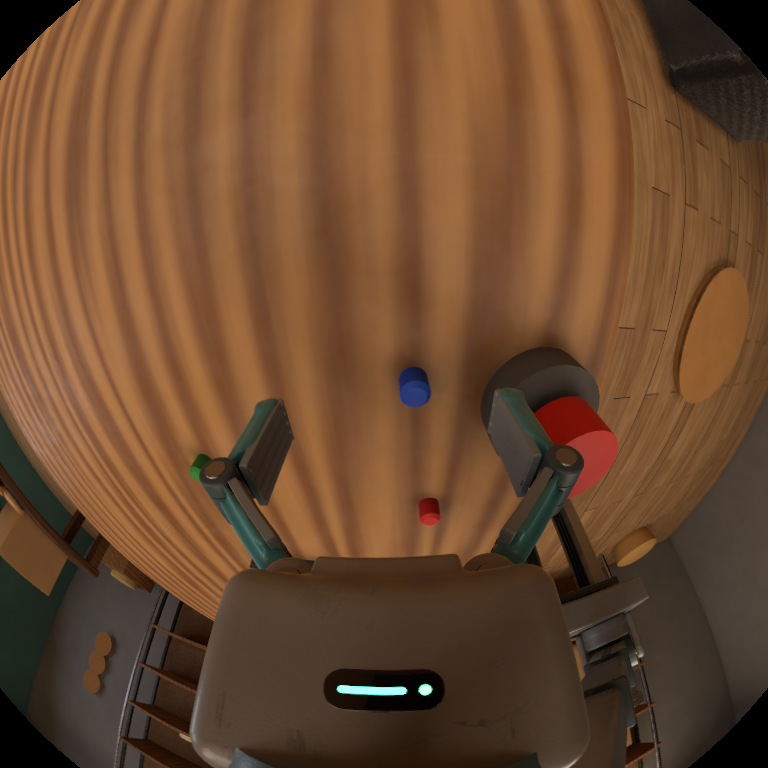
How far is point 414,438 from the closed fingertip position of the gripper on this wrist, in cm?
10.0

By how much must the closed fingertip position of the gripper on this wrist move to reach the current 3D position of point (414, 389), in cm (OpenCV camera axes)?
(1.6, -1.1, 4.4)

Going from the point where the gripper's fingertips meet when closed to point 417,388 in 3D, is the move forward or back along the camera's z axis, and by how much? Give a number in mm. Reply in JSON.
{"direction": "forward", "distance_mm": 44}

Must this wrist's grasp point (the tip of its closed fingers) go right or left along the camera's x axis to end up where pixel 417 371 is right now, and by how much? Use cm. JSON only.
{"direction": "right", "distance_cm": 1.9}

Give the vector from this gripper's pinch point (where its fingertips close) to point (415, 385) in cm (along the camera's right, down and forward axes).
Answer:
(1.7, -1.3, 4.4)

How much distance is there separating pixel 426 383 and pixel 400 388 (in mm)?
17

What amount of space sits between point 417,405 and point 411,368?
26 mm

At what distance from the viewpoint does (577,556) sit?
0.812 metres

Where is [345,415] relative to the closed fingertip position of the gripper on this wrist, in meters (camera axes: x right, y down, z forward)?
(-0.031, 0.009, 0.083)

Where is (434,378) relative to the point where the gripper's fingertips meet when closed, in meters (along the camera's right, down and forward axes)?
(0.032, -0.018, 0.066)

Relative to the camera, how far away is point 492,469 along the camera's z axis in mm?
249

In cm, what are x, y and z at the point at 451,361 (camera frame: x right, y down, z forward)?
(4.5, -1.5, 19.4)

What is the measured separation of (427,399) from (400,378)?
2.4 centimetres

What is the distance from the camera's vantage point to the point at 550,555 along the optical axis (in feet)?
6.545

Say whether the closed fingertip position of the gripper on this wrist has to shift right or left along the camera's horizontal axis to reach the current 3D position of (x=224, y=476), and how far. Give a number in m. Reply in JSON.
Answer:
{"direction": "left", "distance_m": 0.057}

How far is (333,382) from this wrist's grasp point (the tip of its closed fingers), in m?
0.079

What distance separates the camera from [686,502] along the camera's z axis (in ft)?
6.165

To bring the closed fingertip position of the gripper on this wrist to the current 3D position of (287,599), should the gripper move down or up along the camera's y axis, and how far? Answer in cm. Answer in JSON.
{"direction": "down", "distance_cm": 2.6}

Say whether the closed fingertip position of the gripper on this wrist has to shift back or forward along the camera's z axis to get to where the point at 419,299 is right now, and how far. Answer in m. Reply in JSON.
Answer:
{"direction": "forward", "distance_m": 0.037}

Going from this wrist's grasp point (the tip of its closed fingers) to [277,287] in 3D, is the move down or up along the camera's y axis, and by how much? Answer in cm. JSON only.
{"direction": "up", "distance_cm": 7.4}
